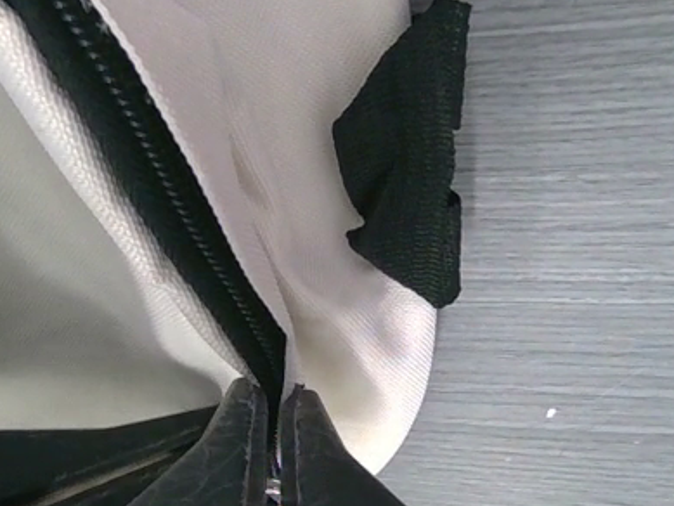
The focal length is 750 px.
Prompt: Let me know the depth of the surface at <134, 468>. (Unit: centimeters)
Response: 17 cm

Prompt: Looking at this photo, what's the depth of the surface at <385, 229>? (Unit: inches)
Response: 7 in

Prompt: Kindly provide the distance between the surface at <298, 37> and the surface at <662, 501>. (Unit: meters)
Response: 0.18 m

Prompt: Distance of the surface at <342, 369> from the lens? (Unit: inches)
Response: 7 in

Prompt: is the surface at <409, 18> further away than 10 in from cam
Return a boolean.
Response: false

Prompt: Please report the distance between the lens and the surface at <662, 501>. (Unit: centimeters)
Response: 24 cm

